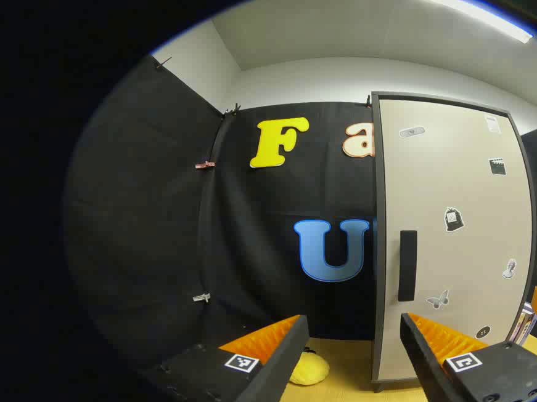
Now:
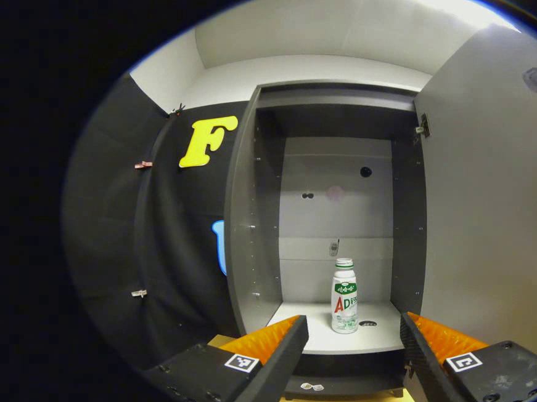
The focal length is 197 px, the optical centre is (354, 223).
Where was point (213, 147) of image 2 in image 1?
[286, 148]
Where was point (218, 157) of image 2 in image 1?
[296, 158]
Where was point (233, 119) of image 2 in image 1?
[304, 120]
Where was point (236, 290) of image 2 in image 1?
[386, 283]
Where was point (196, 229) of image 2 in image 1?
[275, 229]
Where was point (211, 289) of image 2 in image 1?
[291, 293]
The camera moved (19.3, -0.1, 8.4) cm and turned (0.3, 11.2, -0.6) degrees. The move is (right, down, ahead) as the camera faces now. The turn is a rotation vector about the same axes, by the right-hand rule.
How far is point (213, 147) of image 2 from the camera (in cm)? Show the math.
In image 1: (286, 148)
Lens distortion: too large to triangulate
Estimated depth ~ 70.4 cm
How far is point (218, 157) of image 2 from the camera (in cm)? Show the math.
In image 1: (296, 158)
Lens distortion: too large to triangulate
Estimated depth ~ 71.4 cm
